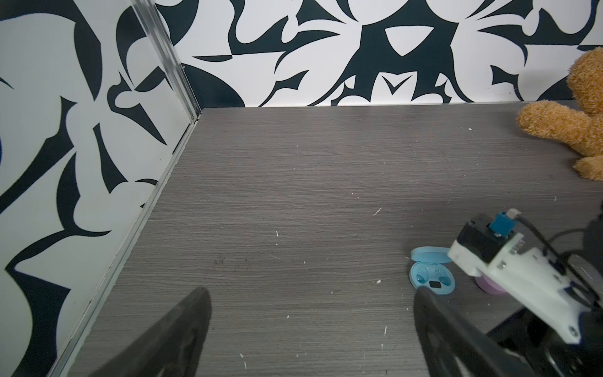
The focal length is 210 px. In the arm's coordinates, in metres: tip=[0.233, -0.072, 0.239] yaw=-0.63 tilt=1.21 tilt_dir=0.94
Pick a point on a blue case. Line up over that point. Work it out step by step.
Blue case: pixel (428, 274)
Going straight down, the gripper lands at: (309, 355)
Offset right in the picture ≈ 0.173 m
Offset up in the picture ≈ 0.084 m
Picture right, in the arm's axes = (cos(yaw), sin(yaw)) = (cos(-0.63), sin(-0.63)) = (0.808, -0.589)
Picture up, in the arm's axes = (-sin(yaw), cos(yaw)) = (0.589, 0.808)
Move = offset right * picture right + offset up * picture up = 0.173 * (0.808, -0.589) + 0.084 * (0.589, 0.808) = (0.189, -0.034) m
Target = tip + move = (0.233, -0.072) + (0.189, -0.034) = (0.422, -0.106) m
Distance to move = sqrt(0.189^2 + (-0.034)^2) = 0.192 m
Lined up already (within 0.02 m)? 0.192 >= 0.02, so no
